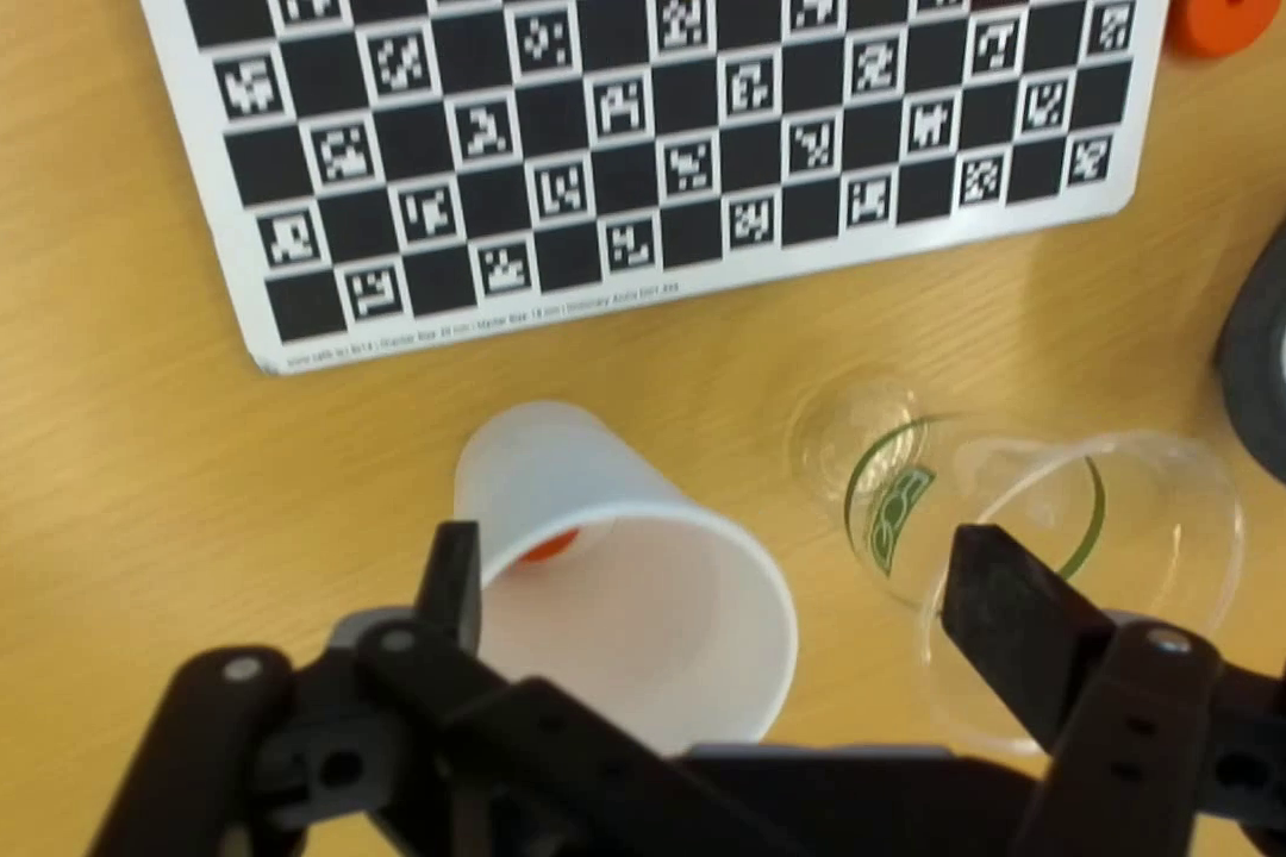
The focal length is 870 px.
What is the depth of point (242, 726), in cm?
9.6
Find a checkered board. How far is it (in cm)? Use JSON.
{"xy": [487, 164], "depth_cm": 25.2}
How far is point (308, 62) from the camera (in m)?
0.231
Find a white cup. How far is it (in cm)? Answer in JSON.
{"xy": [636, 608], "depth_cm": 28.2}
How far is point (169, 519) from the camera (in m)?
0.284
